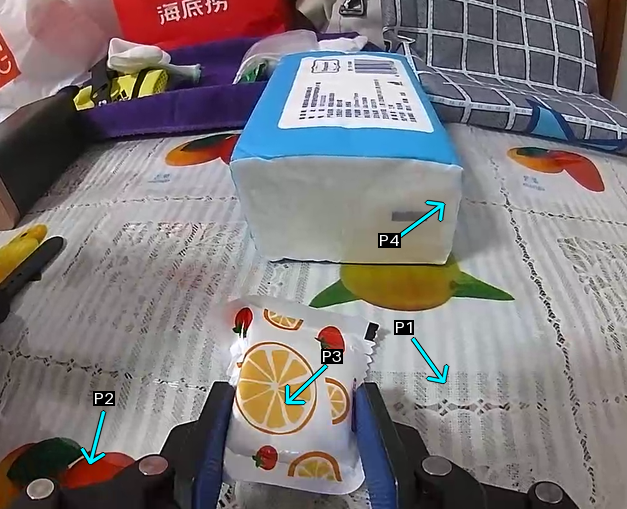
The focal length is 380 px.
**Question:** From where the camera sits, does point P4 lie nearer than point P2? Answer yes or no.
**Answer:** No

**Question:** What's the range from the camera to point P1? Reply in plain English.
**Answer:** Roughly 12.6cm.

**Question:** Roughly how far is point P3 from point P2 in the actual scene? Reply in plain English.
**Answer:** I get 7.9cm.

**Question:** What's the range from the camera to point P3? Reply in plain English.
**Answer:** Roughly 10.8cm.

